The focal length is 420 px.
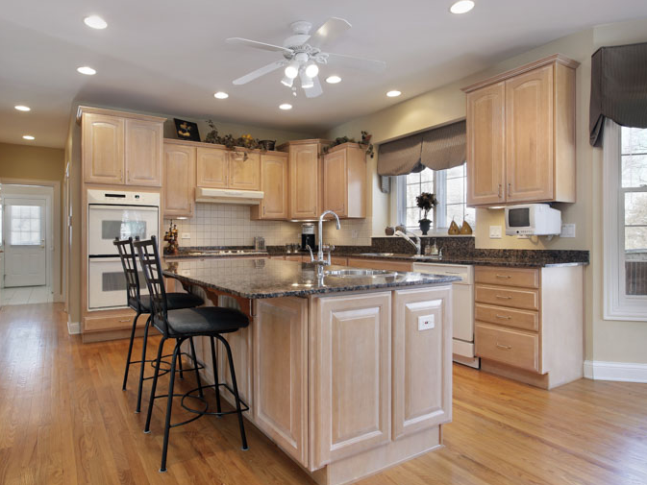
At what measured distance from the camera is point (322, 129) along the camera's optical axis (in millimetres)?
6217

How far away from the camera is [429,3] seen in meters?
2.87

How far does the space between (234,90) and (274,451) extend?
366cm

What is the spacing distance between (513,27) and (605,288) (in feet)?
6.75

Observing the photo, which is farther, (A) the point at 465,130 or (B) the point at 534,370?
(A) the point at 465,130

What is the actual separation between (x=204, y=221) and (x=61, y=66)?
2366mm

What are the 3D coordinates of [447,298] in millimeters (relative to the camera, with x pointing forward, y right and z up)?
(2183, 625, -285)

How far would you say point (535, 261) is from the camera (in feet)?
11.7

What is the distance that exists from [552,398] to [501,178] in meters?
1.72

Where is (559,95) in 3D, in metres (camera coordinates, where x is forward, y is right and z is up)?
(3.29, 1.75, 1.10)

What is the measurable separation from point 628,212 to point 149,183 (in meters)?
4.35

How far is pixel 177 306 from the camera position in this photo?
110 inches

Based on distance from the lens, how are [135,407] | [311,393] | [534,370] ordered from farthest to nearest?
[534,370]
[135,407]
[311,393]

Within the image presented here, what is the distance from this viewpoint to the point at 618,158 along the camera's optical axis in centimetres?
329

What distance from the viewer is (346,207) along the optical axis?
535cm

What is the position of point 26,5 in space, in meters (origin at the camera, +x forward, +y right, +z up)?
(2.67, -1.99, 1.59)

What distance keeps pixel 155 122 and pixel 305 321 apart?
12.2 feet

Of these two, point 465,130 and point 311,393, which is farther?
point 465,130

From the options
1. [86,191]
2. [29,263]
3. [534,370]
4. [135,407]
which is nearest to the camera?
[135,407]

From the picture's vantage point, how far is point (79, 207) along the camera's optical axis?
14.7ft

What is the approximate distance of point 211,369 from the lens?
2.86m

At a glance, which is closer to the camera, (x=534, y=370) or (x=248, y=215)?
(x=534, y=370)

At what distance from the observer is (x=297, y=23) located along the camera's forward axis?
3.03 m
